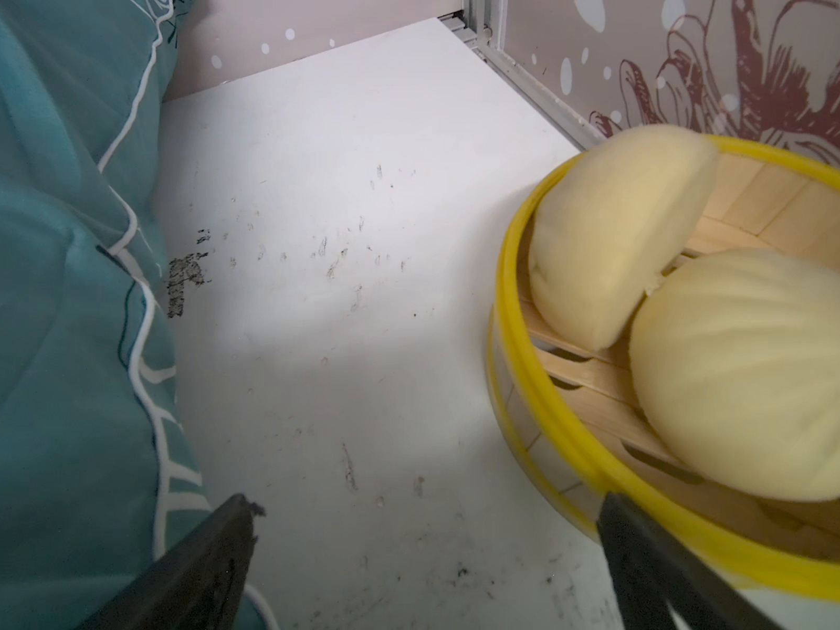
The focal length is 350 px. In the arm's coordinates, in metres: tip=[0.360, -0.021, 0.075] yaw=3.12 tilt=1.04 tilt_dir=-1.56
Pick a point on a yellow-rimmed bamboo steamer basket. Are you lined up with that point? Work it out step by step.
Yellow-rimmed bamboo steamer basket: at (504, 273)
Where the gripper would land if it went straight down: (440, 530)
Error right in the image ≈ 0.028 m
Error up in the image ≈ 0.077 m
Image right, in the arm's axes = (cos(yaw), sin(yaw)) = (cos(3.12), sin(3.12)) = (-1.000, 0.022)
Image up, in the arm's axes = (-sin(yaw), cos(yaw)) = (-0.022, -1.000)
Move = error right × image right + error up × image up = 0.028 × (-1.000, 0.022) + 0.077 × (-0.022, -1.000) = (-0.030, -0.076) m
Target = tip + move = (0.360, -0.021) + (-0.030, -0.076) = (0.330, -0.097) m
Length of the move = √((-0.030)² + (-0.076)²) = 0.082 m
Lined up (within 0.02 m)? 0.082 ≥ 0.02, so no
